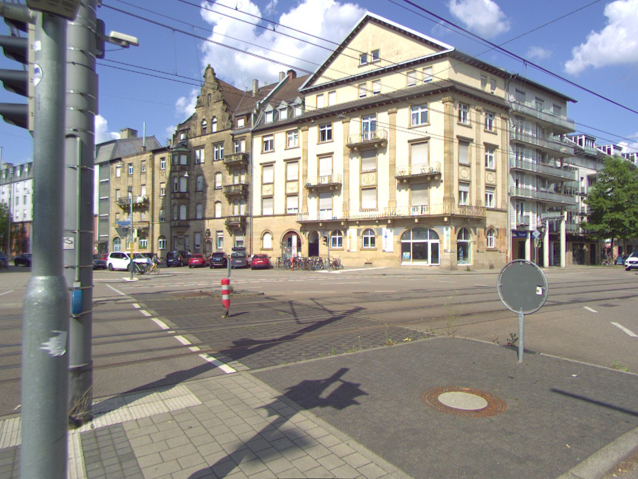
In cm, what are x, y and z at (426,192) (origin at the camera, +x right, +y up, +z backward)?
(967, 402, -3558)

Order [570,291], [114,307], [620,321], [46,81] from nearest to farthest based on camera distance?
[46,81]
[620,321]
[114,307]
[570,291]

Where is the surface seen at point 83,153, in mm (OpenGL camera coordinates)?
(-1964, 691, -3264)

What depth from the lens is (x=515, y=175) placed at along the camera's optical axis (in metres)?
40.9

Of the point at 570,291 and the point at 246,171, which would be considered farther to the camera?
the point at 246,171

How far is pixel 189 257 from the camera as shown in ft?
140

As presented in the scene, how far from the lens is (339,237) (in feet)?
149

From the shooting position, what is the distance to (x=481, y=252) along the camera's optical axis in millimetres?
37050

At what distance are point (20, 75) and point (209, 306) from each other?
8702 millimetres

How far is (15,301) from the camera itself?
1050 centimetres

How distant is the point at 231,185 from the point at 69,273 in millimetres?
45166

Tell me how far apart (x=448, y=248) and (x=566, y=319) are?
26.6m

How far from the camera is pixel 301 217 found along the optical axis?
41699 mm

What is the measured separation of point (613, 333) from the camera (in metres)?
7.01

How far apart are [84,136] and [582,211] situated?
67824mm

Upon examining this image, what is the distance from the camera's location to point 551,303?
35.8 ft

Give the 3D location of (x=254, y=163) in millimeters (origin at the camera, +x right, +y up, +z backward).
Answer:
(-7713, 8648, -46554)

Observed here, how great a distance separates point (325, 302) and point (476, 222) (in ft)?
98.0

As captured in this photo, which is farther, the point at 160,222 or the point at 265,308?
the point at 160,222

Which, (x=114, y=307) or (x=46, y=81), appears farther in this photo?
(x=114, y=307)

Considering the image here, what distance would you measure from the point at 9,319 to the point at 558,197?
50.2 metres

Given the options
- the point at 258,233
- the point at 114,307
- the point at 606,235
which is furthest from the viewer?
the point at 606,235

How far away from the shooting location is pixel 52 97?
1.64m
